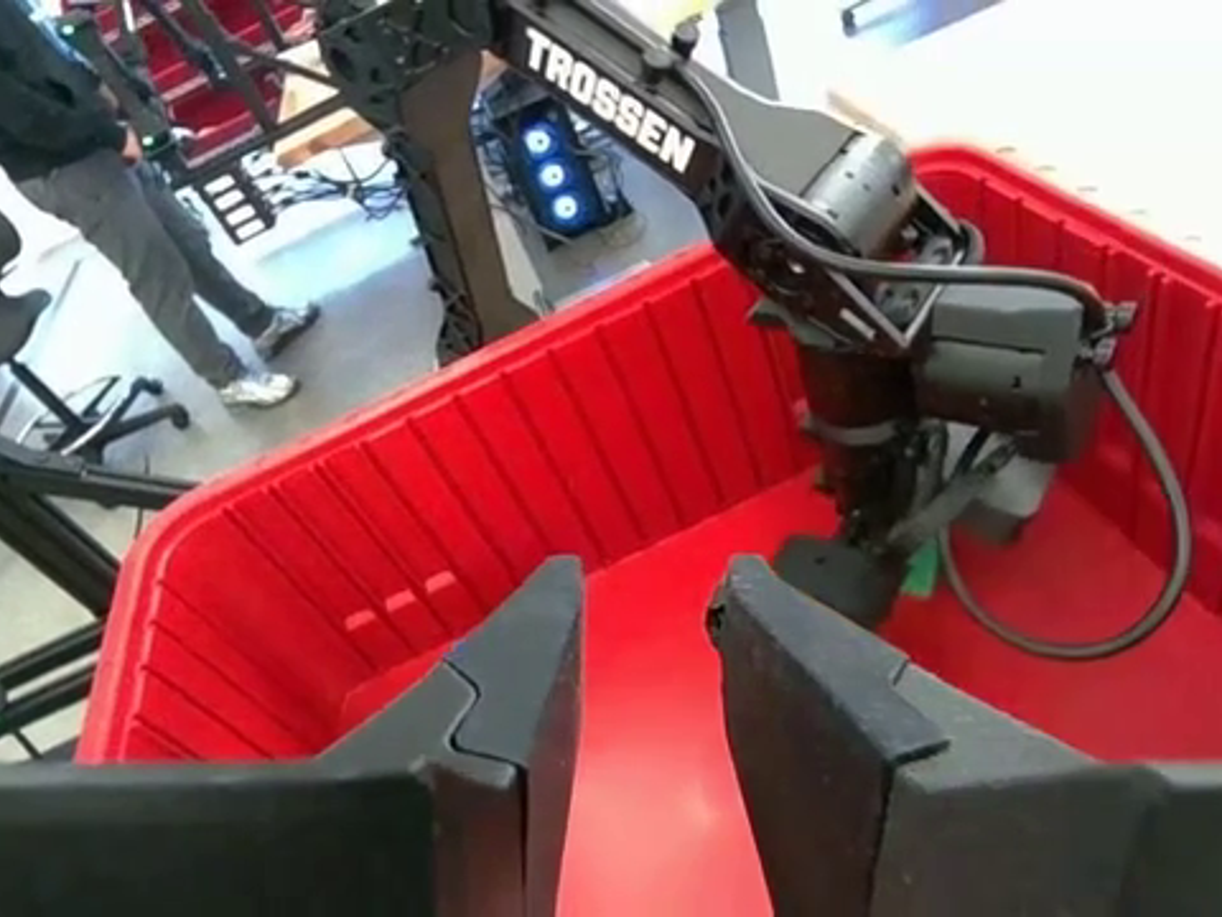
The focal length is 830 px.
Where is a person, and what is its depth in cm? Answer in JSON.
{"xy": [85, 115], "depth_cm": 210.4}
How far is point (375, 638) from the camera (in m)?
0.533
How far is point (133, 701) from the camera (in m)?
0.367
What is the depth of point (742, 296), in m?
0.490
